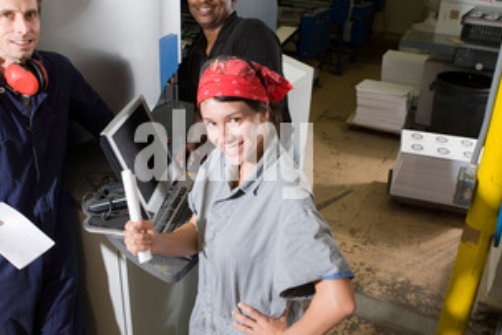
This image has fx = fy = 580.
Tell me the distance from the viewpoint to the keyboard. 1.88 m
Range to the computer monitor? 1.90 m
